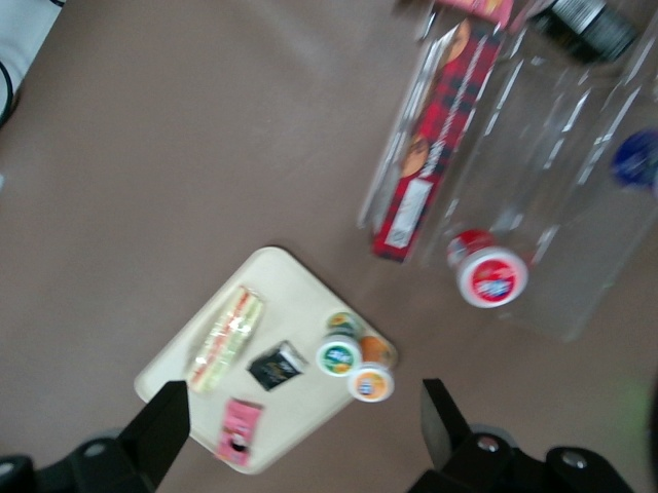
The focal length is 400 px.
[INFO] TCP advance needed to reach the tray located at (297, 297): 42 cm
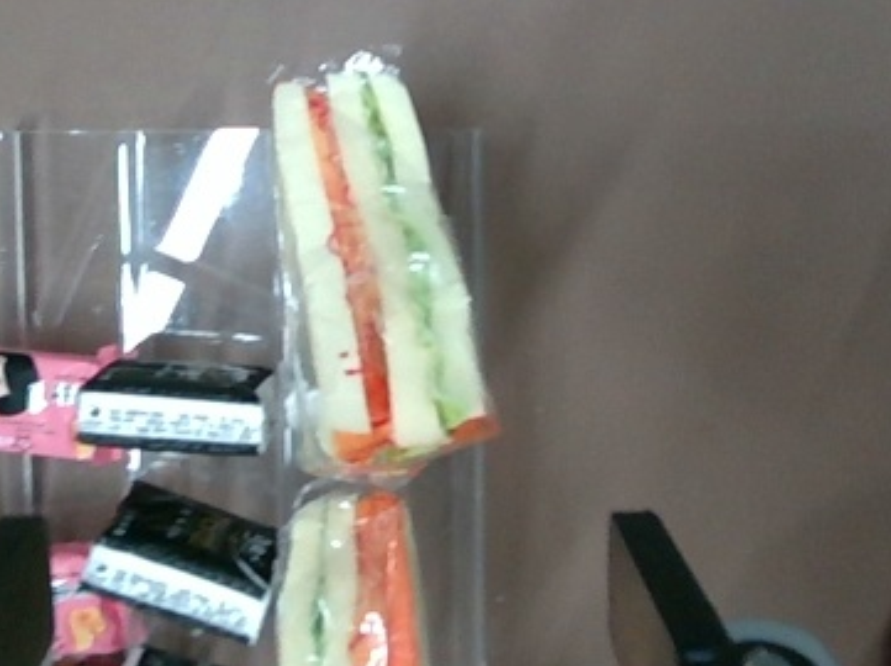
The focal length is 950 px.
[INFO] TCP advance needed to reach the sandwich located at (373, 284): 13 cm
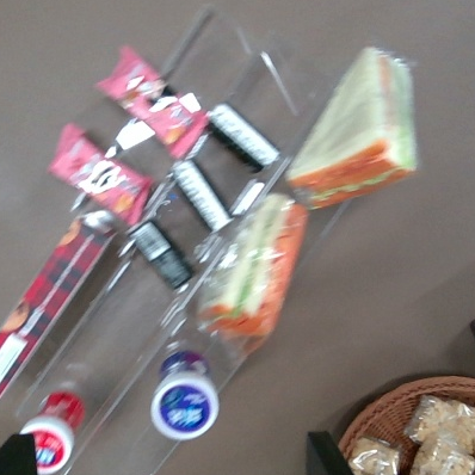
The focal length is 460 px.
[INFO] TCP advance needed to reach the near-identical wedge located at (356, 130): 23 cm
